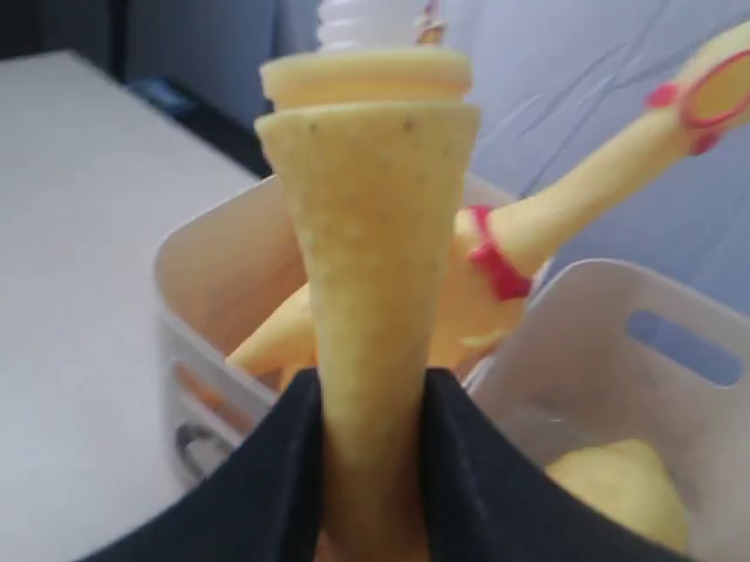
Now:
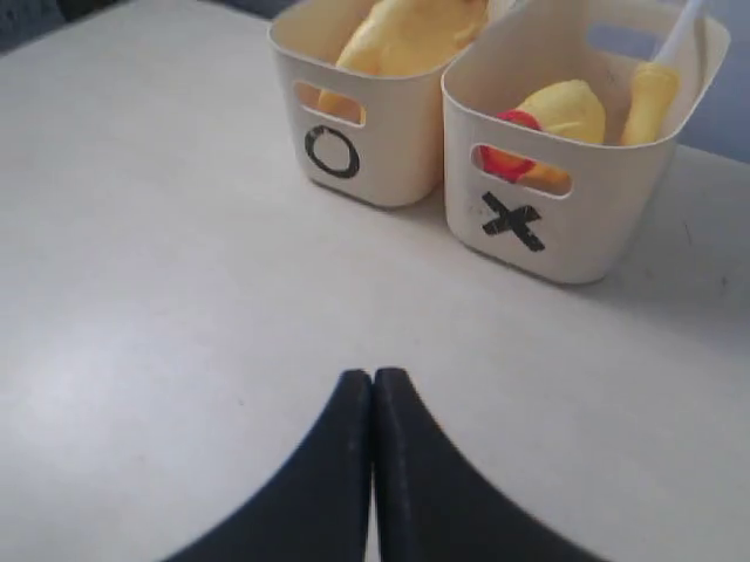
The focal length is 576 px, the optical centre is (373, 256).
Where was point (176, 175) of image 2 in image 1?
out of view
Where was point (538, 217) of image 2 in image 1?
out of view
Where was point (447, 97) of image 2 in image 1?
hidden
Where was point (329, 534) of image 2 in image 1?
on the gripper
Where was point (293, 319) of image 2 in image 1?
out of view
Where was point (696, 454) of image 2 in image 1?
out of view
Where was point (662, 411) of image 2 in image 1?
out of view
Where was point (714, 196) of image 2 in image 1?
out of view
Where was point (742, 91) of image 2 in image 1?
out of view
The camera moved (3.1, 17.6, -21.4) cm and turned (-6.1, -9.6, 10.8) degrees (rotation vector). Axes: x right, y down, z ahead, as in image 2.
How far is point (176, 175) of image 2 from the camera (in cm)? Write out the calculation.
Match in image 1: out of view, so can't triangulate
Estimated depth ≈ 63.1 cm
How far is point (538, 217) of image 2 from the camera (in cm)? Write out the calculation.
Match in image 1: out of view, so can't triangulate
Estimated depth ≈ 44.3 cm
